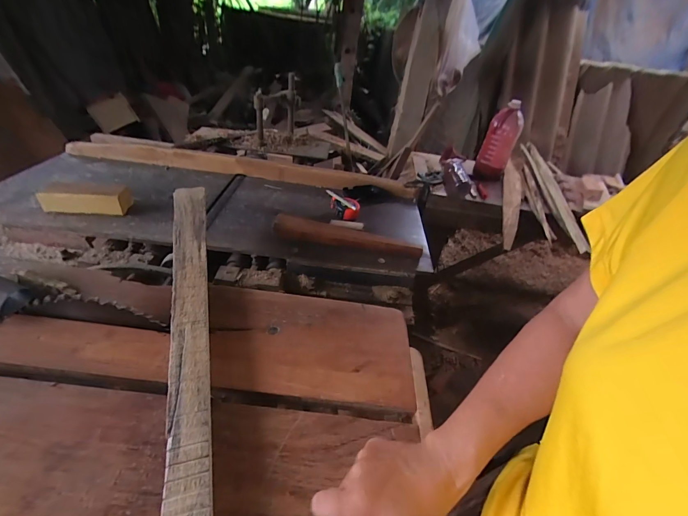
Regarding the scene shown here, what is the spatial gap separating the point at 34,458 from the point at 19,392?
9.4 cm

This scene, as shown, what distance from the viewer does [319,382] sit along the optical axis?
0.43m

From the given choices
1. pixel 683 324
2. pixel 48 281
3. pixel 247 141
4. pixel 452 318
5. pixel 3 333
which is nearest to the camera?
pixel 683 324

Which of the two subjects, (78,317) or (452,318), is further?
(452,318)

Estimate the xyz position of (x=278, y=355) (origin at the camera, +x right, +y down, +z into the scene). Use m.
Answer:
(-0.091, 0.135, 0.451)

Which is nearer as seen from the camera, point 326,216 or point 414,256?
point 414,256

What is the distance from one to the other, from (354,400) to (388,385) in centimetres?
5.0

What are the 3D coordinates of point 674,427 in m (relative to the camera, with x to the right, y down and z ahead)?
(0.155, 0.079, 0.153)

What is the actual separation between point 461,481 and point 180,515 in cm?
25.0

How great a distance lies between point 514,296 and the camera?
6.570ft

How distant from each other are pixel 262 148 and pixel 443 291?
1.22m

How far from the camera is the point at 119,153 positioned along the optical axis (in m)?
1.02

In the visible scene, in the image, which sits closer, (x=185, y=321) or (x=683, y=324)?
(x=683, y=324)

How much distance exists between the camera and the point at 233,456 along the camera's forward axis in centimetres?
35.0

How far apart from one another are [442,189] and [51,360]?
144.0 cm

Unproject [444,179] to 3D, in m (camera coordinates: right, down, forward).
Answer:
(0.492, -0.383, 1.599)

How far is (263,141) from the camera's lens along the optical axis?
1426 millimetres

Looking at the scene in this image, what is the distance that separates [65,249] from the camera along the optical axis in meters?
0.73

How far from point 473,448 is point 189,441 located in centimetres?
27.9

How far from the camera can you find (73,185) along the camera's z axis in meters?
0.78

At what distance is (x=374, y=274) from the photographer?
0.74 metres

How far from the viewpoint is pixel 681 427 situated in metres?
0.15

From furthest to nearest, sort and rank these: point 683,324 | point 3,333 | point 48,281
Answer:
1. point 48,281
2. point 3,333
3. point 683,324
